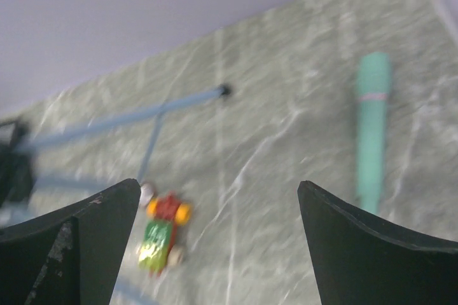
Query: Give the distance from the end effector fingertips to the mint-green microphone seen at x=373, y=84. Reply in plain English.
Result: 0.325 m, roughly.
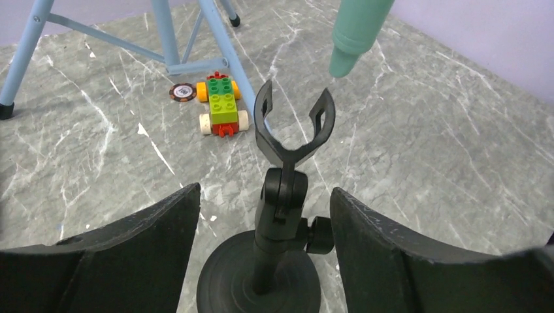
Query: Give the distance from the end effector fingertips to the poker chip seen at x=183, y=90. Reply in plain English.
Result: 0.323 m, roughly.
